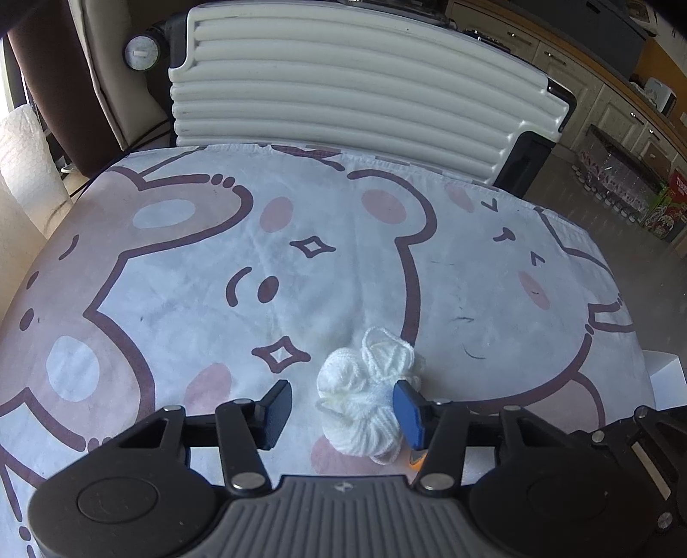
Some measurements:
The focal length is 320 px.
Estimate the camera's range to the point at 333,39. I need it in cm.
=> roughly 22.9cm
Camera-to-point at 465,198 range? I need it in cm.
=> roughly 33.3cm
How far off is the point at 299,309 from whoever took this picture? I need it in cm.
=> roughly 22.6cm
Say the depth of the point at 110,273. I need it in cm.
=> roughly 22.0cm
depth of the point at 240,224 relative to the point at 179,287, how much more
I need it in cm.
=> roughly 4.3cm
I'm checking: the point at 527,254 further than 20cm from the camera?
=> yes
